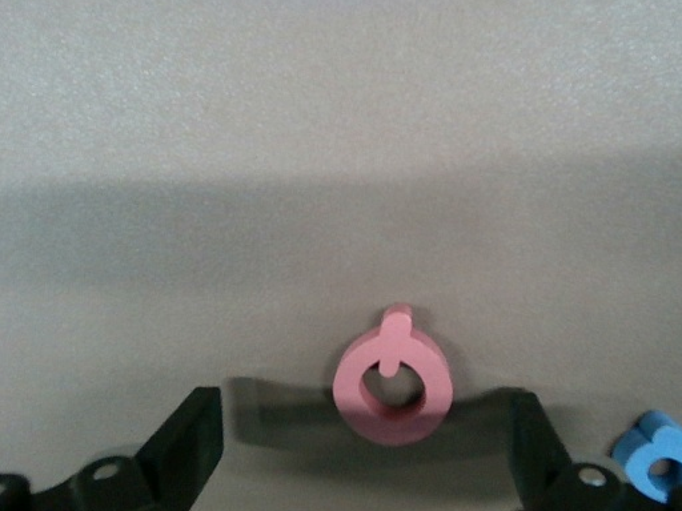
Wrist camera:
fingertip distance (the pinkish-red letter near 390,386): 0.024 m
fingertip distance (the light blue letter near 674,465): 0.090 m
